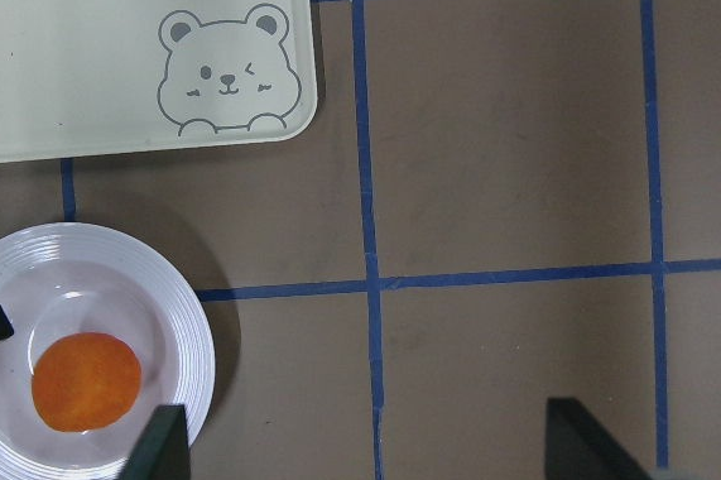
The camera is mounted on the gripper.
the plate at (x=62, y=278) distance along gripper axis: 30.6 centimeters
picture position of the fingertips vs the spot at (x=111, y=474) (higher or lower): higher
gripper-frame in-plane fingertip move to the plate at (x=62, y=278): left 21.9 centimeters / down 3.1 centimeters
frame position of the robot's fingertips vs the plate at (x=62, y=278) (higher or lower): lower
